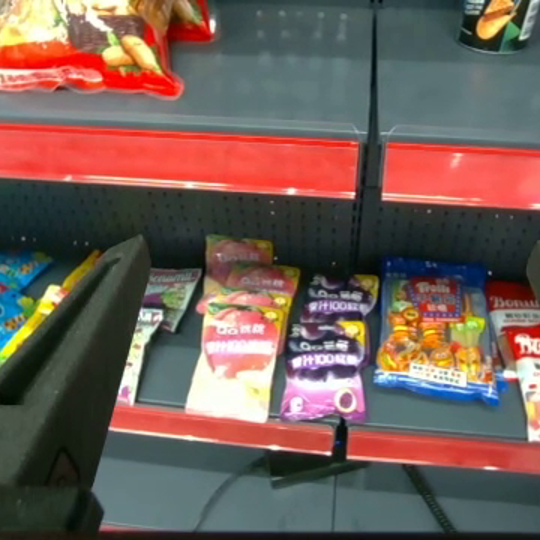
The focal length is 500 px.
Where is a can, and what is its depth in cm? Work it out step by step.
Location: (507, 23)
Opposite edges: (461, 27), (531, 27)
Apparent span = 531 − 461 = 70 px
Physical span ≈ 6.0 cm
Depth = focal length × physical span ÷ apparent span = 500 × 6.0 ÷ 70 = 42.9 cm
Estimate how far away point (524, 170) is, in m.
0.334
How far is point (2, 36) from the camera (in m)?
0.399
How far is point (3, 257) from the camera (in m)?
0.812
